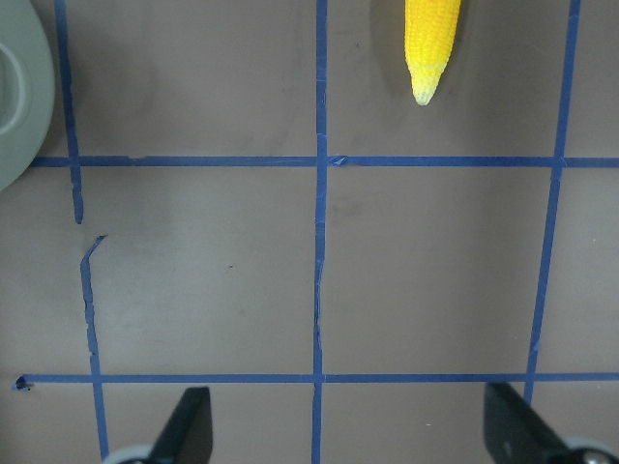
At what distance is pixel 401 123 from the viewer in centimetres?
43.6

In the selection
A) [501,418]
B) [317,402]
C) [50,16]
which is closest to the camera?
[501,418]

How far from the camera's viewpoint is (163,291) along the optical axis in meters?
0.472

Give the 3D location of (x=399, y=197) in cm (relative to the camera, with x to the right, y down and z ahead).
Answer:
(9.0, -3.6, 45.2)

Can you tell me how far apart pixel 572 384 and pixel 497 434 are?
450 millimetres

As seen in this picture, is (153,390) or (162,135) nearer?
(162,135)

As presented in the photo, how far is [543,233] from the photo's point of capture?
46.2 centimetres

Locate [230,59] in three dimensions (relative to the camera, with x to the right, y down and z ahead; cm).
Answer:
(-7.5, -16.3, 42.1)

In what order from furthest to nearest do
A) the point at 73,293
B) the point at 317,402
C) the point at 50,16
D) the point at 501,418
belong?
1. the point at 317,402
2. the point at 73,293
3. the point at 50,16
4. the point at 501,418

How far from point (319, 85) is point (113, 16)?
19.9 cm

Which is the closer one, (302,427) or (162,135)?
(162,135)

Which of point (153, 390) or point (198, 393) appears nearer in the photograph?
point (198, 393)

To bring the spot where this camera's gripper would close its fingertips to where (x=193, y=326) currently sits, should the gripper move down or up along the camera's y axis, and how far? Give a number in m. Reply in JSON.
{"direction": "down", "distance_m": 0.042}

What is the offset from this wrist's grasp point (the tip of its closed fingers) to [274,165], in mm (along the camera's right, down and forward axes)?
(-48, -125, 283)

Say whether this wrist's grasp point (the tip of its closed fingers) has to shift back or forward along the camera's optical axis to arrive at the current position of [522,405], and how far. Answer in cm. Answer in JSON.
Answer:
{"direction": "back", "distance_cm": 3.4}

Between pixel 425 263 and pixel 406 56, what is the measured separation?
20.4 centimetres

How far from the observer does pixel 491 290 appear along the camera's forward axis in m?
0.476

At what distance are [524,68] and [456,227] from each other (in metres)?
0.164

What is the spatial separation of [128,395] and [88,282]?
136 mm

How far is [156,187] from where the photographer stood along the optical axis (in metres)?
0.447

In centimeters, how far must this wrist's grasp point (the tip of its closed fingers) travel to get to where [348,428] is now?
38.8

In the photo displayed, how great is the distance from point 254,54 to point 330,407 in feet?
1.248

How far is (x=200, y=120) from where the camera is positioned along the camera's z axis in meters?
0.433

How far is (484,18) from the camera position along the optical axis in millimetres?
416

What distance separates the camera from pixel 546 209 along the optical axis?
1.499 feet

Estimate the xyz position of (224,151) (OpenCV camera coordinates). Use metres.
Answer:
(-0.084, -0.081, 0.440)

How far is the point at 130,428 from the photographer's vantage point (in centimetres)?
50.7
